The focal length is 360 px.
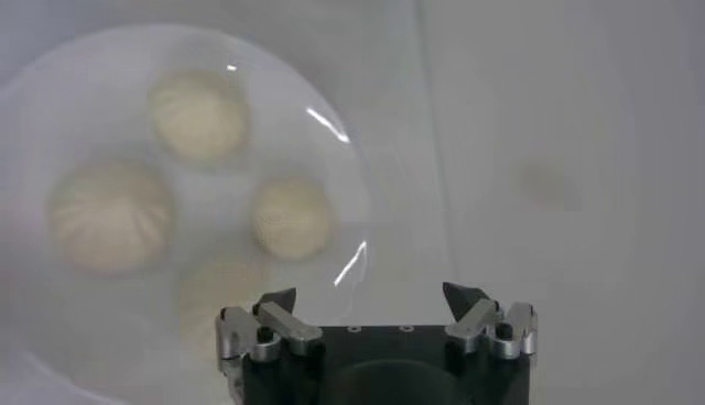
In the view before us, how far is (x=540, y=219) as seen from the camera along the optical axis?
1.400 ft

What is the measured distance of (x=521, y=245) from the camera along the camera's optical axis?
17.47 inches

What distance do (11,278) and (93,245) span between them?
47 millimetres

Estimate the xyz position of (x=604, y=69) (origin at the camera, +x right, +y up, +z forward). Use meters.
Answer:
(0.262, 0.146, 0.377)

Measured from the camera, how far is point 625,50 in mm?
364

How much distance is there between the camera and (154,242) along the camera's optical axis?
29.3 cm

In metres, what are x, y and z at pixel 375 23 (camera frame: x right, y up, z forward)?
(0.030, 0.275, 0.536)

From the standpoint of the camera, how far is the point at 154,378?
0.269 metres

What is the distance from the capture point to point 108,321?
26.2cm

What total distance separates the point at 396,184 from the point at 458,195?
3.61 inches

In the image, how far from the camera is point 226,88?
0.349 metres

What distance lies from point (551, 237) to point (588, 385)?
0.164 metres

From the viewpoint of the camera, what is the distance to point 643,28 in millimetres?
352

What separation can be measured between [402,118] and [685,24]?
0.312 meters

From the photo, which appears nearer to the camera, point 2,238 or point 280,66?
point 2,238

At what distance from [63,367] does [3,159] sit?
144 millimetres

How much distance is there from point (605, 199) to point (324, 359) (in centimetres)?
36.5

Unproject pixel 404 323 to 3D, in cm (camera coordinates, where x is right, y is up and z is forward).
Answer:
(6.3, -14.5, 46.2)

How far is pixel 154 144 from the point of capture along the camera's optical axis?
0.307m

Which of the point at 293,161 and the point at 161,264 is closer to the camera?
the point at 161,264

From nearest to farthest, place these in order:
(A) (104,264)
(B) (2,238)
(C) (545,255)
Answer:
(B) (2,238) → (A) (104,264) → (C) (545,255)

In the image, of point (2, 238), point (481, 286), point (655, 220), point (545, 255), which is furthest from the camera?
point (481, 286)
